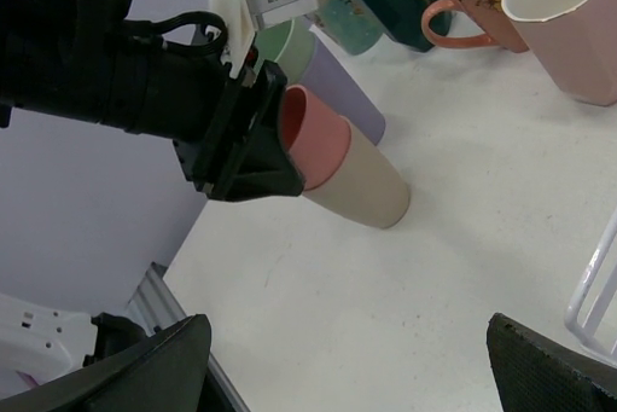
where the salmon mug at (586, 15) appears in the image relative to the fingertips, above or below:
above
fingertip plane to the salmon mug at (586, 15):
8 in
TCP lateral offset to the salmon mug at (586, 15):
6 in to the right
